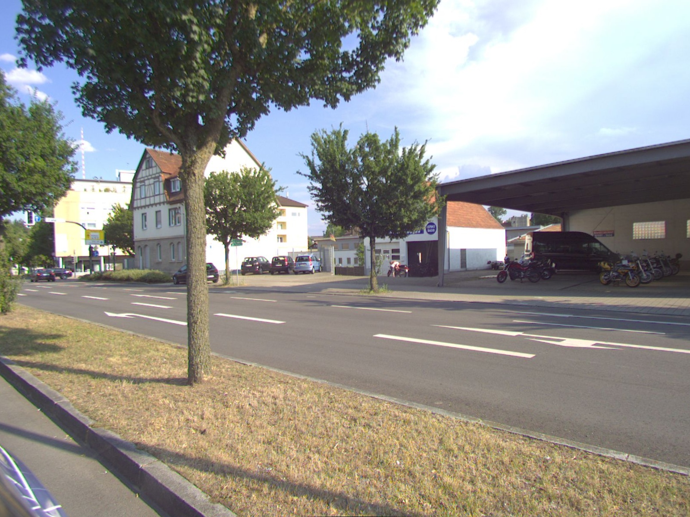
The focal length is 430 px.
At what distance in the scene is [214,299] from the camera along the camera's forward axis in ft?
60.4

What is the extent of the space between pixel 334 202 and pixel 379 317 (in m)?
9.92

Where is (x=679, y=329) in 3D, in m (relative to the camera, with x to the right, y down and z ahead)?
(6.70, 1.39, 8.42)

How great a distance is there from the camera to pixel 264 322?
1060cm

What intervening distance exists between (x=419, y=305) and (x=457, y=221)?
21521 mm

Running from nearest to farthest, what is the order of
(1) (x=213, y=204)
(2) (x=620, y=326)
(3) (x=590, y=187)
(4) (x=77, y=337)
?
(4) (x=77, y=337) < (2) (x=620, y=326) < (3) (x=590, y=187) < (1) (x=213, y=204)

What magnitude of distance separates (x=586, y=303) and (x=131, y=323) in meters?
13.2

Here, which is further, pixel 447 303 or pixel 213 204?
pixel 213 204

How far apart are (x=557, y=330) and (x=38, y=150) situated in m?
13.1

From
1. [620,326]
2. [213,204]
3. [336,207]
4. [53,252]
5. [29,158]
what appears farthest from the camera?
[53,252]

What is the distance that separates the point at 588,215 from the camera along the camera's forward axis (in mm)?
33967

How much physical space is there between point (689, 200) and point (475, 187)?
20518 mm

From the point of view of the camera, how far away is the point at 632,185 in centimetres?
2185

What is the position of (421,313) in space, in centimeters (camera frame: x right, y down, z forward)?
(218, 152, 1220)

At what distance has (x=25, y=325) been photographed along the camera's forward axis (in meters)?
10.4

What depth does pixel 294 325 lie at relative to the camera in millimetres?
10158

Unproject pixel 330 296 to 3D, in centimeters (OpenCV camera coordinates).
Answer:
(-61, 162, 1896)

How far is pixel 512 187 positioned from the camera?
872 inches

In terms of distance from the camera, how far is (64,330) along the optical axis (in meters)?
9.10

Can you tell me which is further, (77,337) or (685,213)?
(685,213)

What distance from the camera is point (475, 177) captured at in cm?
1908

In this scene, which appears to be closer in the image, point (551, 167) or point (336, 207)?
point (551, 167)

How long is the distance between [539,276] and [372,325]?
46.2 ft
